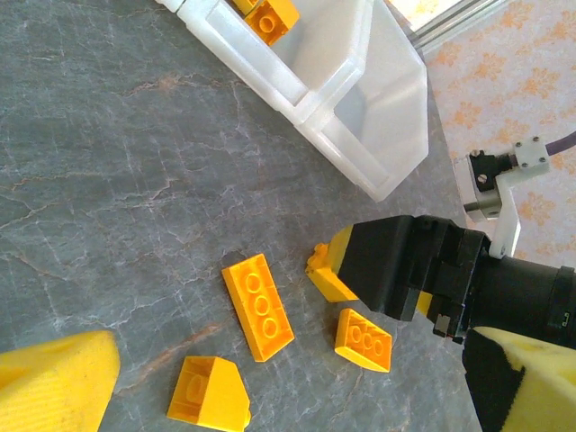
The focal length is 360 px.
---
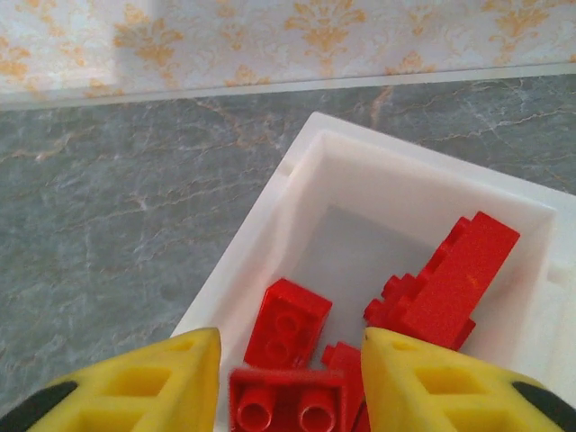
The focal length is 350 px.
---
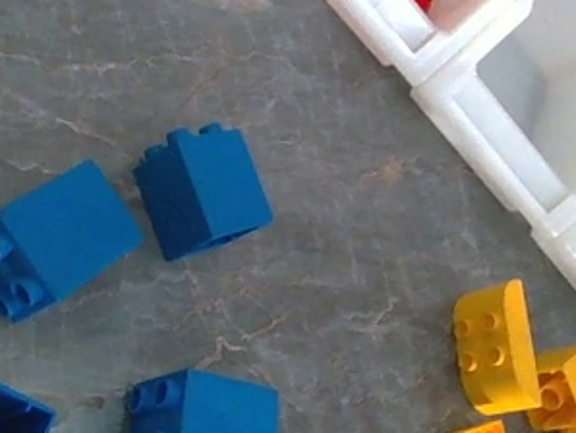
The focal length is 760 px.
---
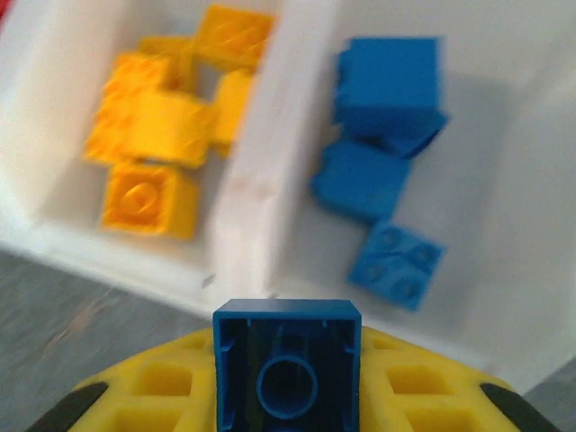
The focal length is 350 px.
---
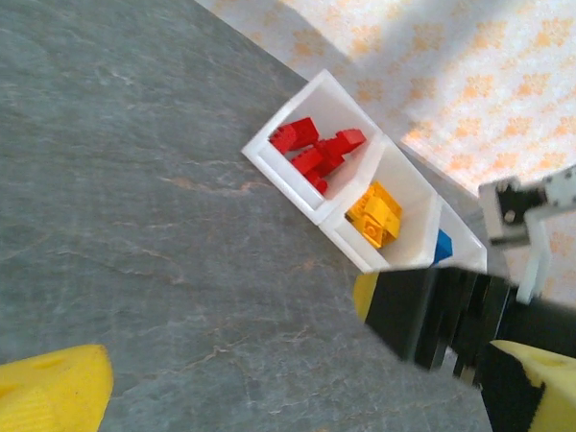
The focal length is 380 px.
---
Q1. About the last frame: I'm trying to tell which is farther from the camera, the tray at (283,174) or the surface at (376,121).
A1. Farther: the surface at (376,121)

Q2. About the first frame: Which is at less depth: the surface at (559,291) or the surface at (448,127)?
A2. It looks like the surface at (559,291) is nearer.

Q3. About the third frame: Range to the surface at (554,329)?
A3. Looks like 46cm.

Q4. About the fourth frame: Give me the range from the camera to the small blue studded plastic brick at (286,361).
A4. 8cm or so.

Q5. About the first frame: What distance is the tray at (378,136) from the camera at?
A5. Around 40cm.

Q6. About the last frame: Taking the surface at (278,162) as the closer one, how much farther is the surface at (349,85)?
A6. By about 25cm.

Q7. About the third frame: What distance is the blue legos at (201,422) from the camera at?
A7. About 24cm from the camera.

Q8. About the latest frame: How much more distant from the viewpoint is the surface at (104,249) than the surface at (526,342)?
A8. Around 10cm, I think.

